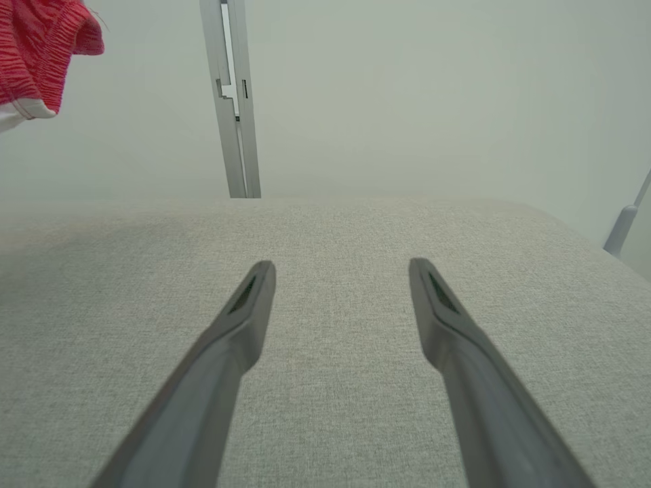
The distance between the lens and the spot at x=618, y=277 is thirty-four centimetres.
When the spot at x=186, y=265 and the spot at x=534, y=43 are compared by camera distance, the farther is the spot at x=534, y=43.
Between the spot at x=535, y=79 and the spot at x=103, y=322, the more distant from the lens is the spot at x=535, y=79.
